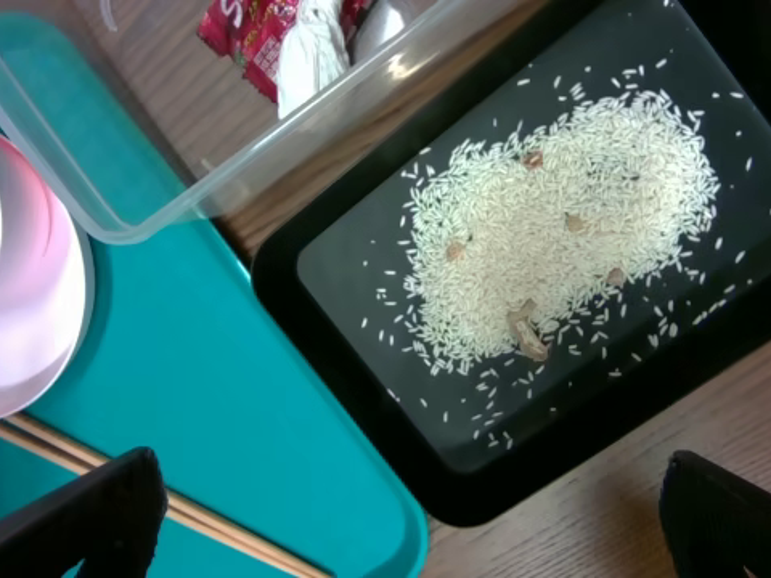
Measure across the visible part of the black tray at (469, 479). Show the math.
Physical size ≈ 19.5 cm
Edge pixels: (463, 77), (692, 389)
Size in pixels = √((692 - 463)² + (389 - 77)²) = 387 px
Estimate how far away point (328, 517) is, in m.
0.327
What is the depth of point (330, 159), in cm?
29.8
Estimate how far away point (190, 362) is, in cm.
32.3
